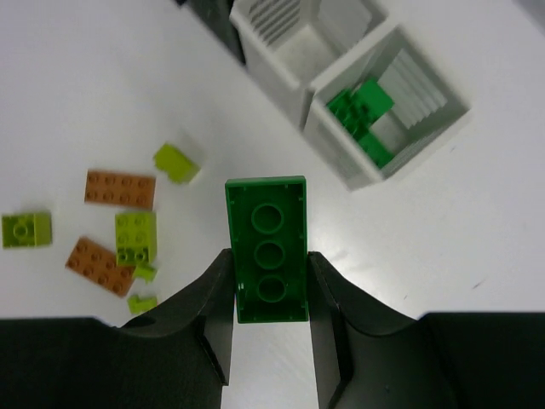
Q: I'd like to know which is nearer the camera: the surface at (231, 57) or the surface at (352, 176).
A: the surface at (352, 176)
Q: Give me the range from the camera to the surface at (41, 92). Round it.
A: about 33 cm
Q: Checking: how far is the surface at (231, 57) from the surface at (400, 280)? Round it.
A: about 27 cm
Q: depth of the surface at (355, 200)
Round it.
A: about 32 cm
Q: Distance of the surface at (400, 280) from the lens? Round it.
A: about 32 cm
